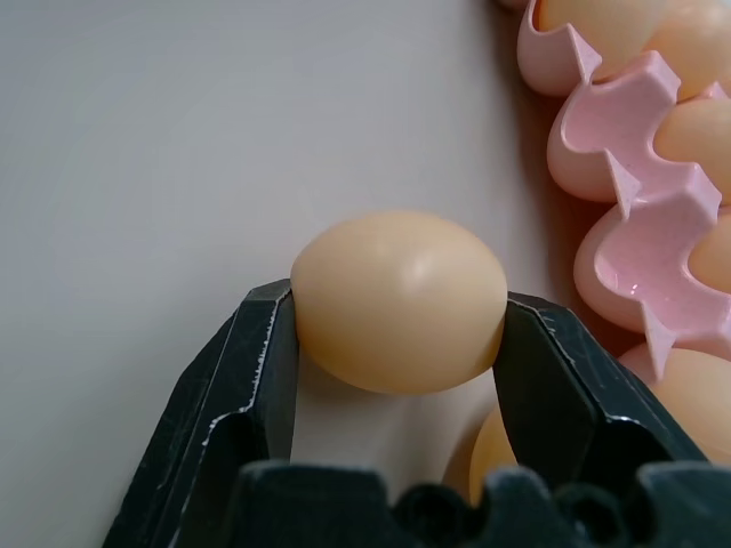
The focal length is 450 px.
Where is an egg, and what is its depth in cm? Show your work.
Location: (398, 300)
Edge pixels: (295, 303), (506, 303)
Apparent span = 506 - 295 = 211 px
True span ≈ 4.1 cm
Distance from the camera = focal length × true span / apparent span = 450 × 4.1 / 211 = 8.7 cm
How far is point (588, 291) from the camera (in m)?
0.148
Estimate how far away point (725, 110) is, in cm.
16.1
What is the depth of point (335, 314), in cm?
8.2
